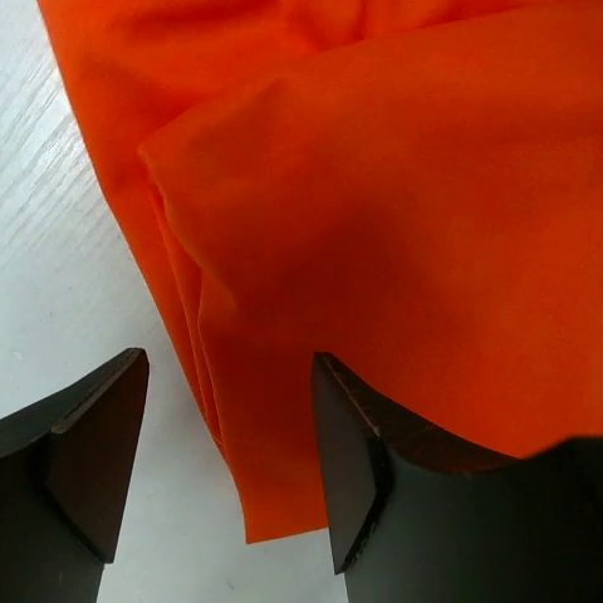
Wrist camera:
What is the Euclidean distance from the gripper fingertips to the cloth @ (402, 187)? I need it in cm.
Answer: Estimated at 7.9 cm.
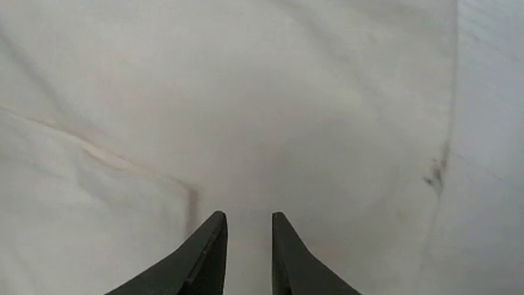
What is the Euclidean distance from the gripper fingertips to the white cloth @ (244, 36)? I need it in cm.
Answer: Estimated at 8.2 cm.
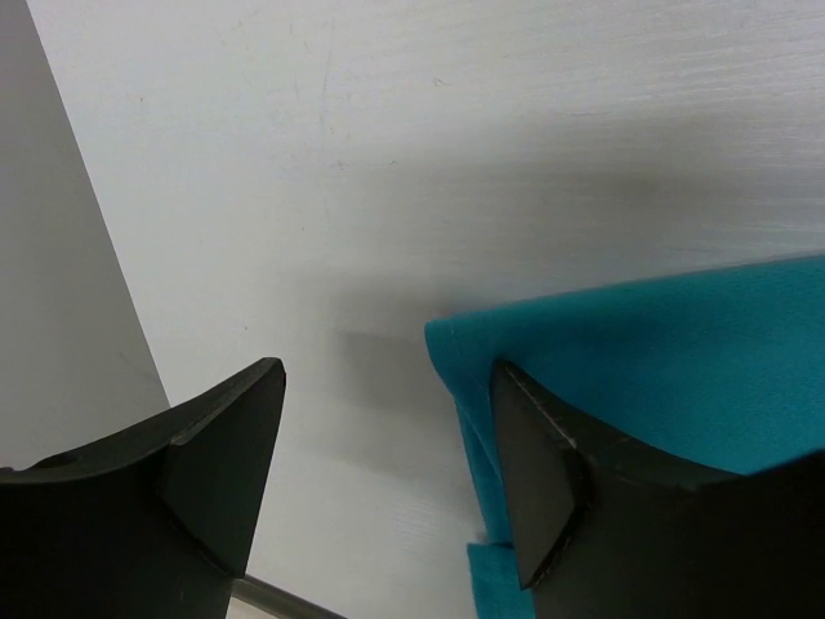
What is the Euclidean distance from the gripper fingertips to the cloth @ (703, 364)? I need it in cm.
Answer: Estimated at 8.5 cm.
